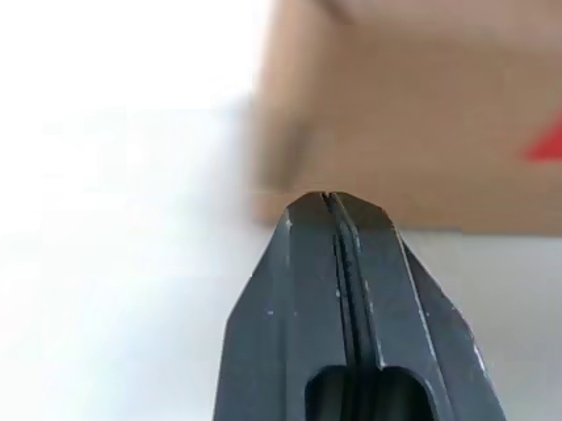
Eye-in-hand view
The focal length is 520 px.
Between the point at (444, 387) and the point at (297, 215), the one that comes first in depth is the point at (444, 387).
The distance from the point at (297, 215) to the point at (402, 325) is 25 mm.
As far as I can tell, the point at (290, 316) is 63 mm from the camera.
The z-distance from the camera to the point at (370, 354) is 60 mm.
